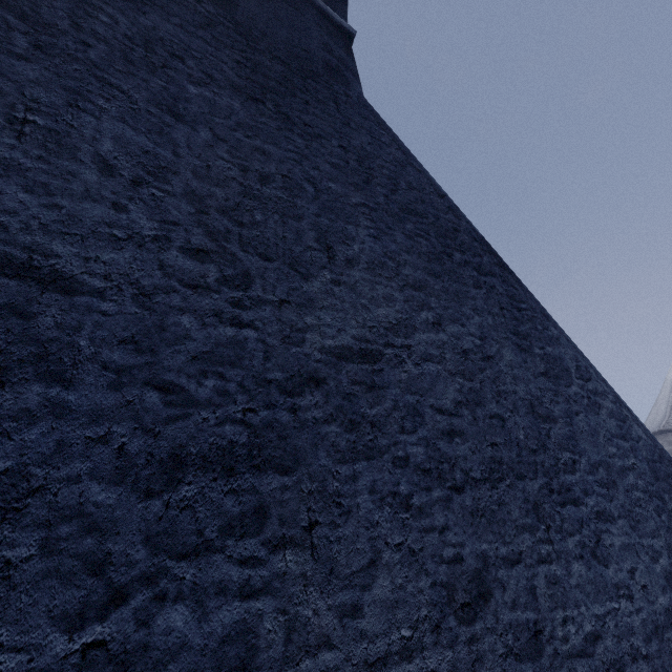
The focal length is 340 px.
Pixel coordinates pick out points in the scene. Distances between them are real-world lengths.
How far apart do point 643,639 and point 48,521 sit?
12.9 feet

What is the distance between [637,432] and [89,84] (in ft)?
18.4

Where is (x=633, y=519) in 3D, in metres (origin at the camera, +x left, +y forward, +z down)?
(-2.65, 2.99, 1.63)

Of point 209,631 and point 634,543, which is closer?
point 209,631

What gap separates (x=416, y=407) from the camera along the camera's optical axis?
2412mm

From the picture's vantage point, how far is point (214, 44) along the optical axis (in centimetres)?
288

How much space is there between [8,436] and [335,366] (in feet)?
5.26

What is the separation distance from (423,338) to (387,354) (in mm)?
410

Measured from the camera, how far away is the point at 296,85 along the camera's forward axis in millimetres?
3246

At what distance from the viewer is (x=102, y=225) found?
1.85 metres

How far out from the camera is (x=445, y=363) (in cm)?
271

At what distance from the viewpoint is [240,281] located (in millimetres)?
2172

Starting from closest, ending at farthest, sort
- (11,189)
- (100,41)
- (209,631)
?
(209,631), (11,189), (100,41)

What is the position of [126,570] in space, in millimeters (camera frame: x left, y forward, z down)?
(874, 1401, 979)

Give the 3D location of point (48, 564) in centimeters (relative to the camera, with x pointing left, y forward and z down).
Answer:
(110, 129, 88)

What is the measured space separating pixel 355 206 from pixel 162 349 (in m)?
2.03

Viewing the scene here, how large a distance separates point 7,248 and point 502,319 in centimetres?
361

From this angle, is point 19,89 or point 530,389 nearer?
point 19,89

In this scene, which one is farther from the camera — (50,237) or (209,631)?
(50,237)

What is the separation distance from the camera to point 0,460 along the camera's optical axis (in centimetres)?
132

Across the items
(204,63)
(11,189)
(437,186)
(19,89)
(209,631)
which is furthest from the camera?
(437,186)

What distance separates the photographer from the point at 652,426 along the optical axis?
17281 mm

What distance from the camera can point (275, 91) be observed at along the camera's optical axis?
10.0 feet
